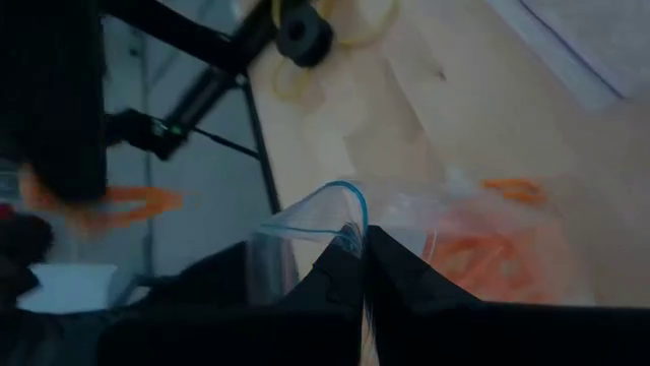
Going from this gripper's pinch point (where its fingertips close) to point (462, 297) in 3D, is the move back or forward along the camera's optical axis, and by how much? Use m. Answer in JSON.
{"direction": "back", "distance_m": 0.050}

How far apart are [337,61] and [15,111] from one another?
1.159 feet

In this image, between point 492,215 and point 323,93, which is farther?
point 323,93

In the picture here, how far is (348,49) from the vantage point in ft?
1.30

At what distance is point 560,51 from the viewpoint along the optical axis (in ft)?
0.82

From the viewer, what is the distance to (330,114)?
399 mm

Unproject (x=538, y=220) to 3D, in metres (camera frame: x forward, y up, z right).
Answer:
(0.242, -0.027, 0.158)

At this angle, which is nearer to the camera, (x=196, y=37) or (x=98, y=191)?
(x=98, y=191)

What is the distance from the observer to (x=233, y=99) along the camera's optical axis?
1.808 feet

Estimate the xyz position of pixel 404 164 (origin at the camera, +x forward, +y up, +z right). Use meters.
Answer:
(0.322, 0.019, 0.077)

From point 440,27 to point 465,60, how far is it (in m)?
0.05

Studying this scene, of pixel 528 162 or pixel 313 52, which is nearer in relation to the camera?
pixel 528 162

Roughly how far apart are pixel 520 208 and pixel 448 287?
22.6 cm

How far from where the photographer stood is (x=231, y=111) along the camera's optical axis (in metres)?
0.55

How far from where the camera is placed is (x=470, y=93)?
29.2 cm

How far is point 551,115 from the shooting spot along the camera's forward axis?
0.25 m

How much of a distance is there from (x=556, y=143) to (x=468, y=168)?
0.212 ft

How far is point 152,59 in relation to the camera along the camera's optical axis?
2.87m

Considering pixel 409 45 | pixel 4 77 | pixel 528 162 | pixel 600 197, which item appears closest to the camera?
pixel 4 77

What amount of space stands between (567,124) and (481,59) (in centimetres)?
9.2

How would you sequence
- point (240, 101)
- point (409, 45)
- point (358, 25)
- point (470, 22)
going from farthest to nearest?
1. point (240, 101)
2. point (358, 25)
3. point (409, 45)
4. point (470, 22)

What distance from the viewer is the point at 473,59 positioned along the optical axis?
0.29 metres

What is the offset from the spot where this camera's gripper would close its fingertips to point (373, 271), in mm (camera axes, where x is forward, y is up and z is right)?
(-28, -3, 1)

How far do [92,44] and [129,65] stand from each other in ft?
12.46

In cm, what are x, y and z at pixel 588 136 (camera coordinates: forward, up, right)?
(23.1, 3.3, 18.7)

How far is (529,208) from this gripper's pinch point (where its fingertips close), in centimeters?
19.9

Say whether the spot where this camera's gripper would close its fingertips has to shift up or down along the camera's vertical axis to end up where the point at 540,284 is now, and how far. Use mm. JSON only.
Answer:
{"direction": "down", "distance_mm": 54}
